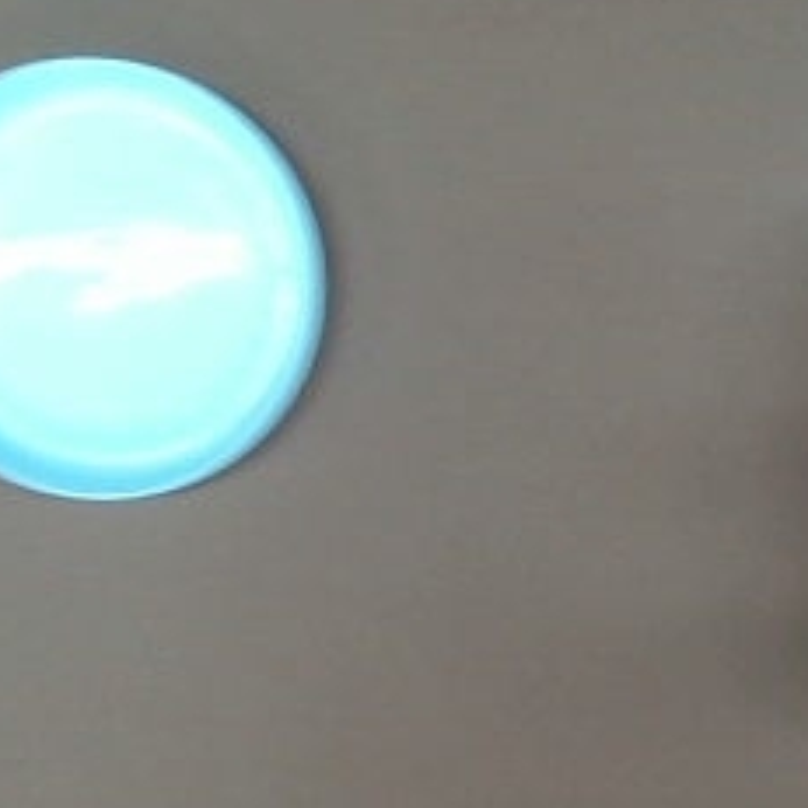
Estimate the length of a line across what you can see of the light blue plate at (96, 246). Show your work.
Real size ≈ 18.5 cm
Edges: (96, 61), (96, 498)
Size in the image = 498 − 61 = 437 px
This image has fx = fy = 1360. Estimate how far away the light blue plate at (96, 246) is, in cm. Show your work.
Depth = focal length × real size / size in the image = 1360 × 18.5 / 437 = 57.6 cm
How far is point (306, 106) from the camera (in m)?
0.589
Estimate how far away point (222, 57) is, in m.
0.583
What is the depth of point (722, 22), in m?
0.598
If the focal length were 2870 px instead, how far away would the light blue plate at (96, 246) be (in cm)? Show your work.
Depth = focal length × real size / size in the image = 2870 × 18.5 / 437 = 121.5 cm
